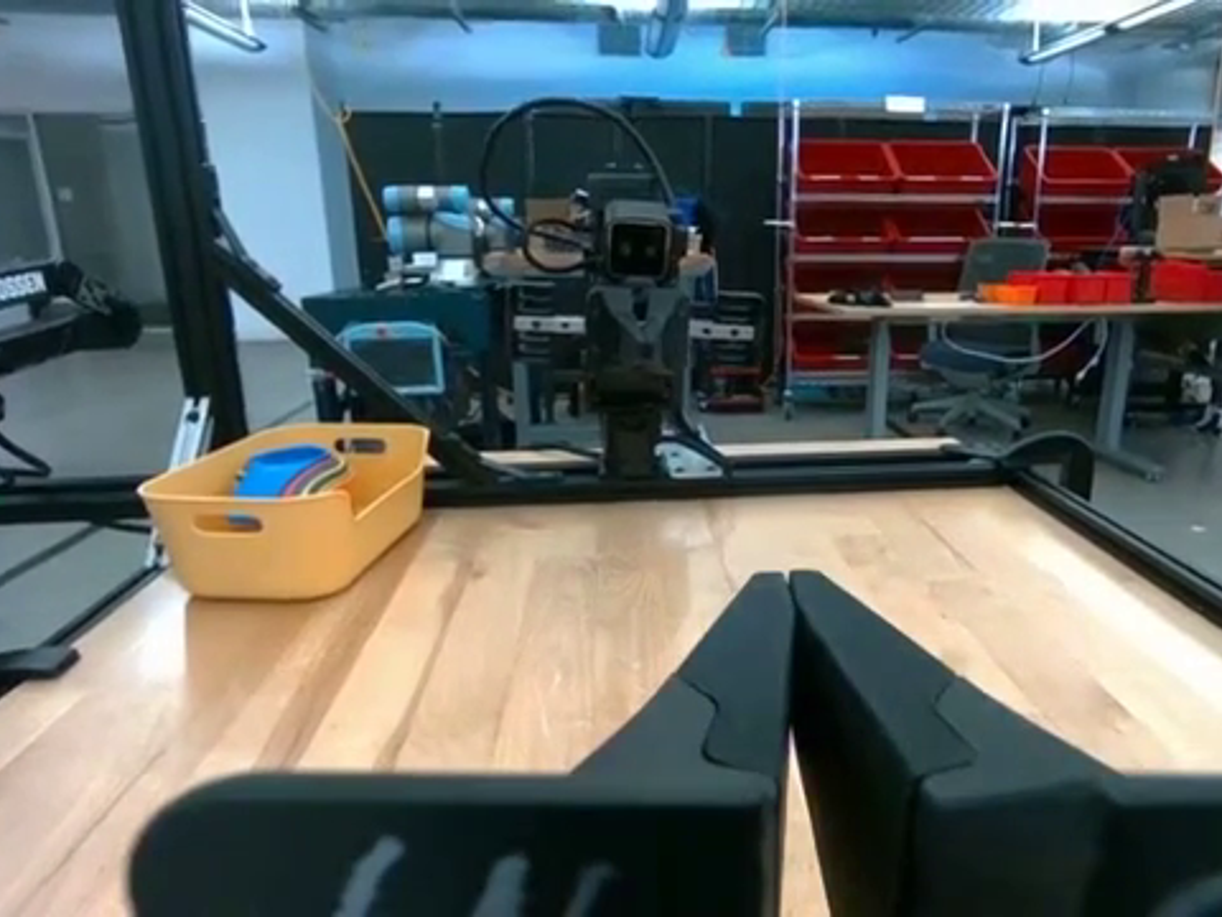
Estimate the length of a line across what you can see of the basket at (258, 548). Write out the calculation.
True size: about 19.1 cm
Opposite edges: (151, 511), (421, 511)
Size in the image = 421 - 151 = 270 px
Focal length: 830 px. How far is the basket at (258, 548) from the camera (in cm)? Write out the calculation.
Distance = focal length * true size / size in the image = 830 * 19.1 / 270 = 58.7 cm
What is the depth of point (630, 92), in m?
4.73
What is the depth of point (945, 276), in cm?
402.9
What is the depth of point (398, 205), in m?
2.58
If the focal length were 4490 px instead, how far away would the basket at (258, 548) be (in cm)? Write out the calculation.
Distance = focal length * true size / size in the image = 4490 * 19.1 / 270 = 317.6 cm
